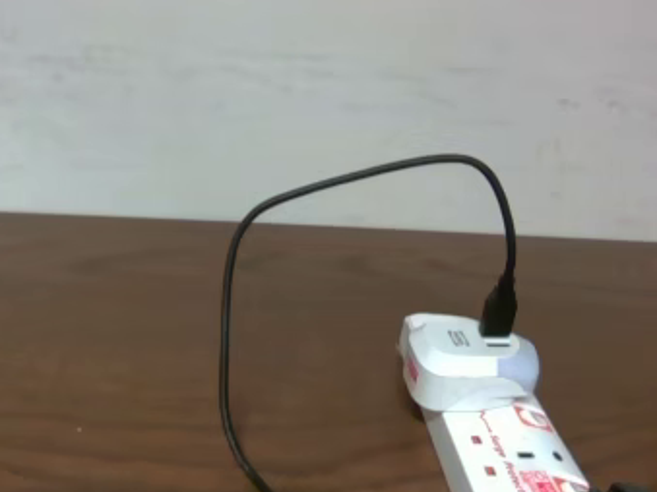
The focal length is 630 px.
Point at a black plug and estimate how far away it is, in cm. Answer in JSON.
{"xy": [500, 301], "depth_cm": 34.9}
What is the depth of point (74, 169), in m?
0.593
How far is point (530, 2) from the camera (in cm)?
52.7
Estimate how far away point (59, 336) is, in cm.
43.6
